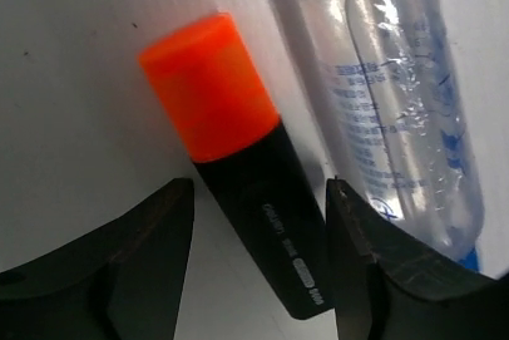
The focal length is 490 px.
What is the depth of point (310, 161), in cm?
15.2
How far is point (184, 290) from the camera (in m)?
0.165
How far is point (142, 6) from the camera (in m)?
0.125
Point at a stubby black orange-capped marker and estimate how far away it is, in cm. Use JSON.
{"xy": [199, 70], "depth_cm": 12.0}
